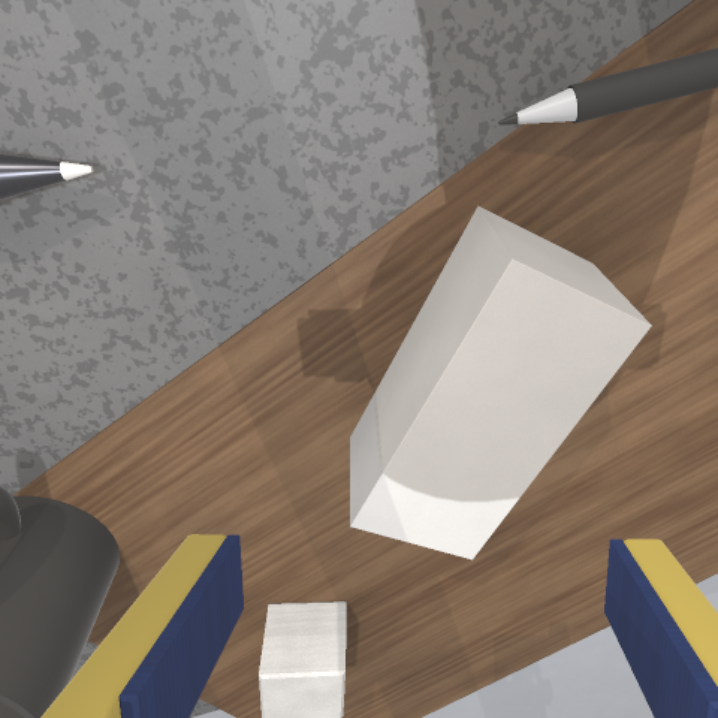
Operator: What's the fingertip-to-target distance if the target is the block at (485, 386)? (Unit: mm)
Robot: 86 millimetres
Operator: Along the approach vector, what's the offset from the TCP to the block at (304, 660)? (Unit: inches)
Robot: 5.8 inches
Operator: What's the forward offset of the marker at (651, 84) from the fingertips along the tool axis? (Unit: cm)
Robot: 9.9 centimetres
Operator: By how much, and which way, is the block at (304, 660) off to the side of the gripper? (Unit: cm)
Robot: left 5.8 centimetres
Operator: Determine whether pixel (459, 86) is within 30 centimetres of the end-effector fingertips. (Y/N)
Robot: Y
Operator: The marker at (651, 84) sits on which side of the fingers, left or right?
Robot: right
